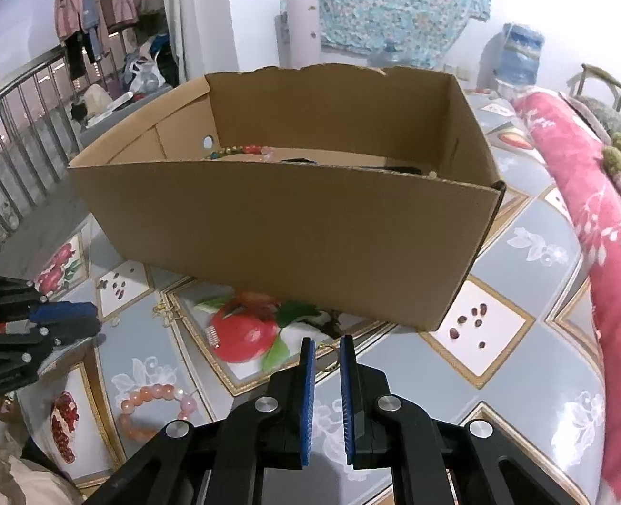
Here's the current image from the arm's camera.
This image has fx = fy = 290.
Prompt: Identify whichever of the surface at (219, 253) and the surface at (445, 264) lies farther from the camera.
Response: The surface at (219, 253)

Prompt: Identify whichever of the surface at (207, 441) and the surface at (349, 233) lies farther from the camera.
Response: The surface at (349, 233)

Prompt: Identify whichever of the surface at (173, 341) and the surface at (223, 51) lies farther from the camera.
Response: The surface at (223, 51)

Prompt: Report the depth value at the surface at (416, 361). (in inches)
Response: Roughly 6.4 inches

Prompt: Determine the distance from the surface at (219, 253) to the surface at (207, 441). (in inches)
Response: Roughly 5.2 inches

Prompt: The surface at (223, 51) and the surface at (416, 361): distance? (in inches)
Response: Roughly 74.9 inches

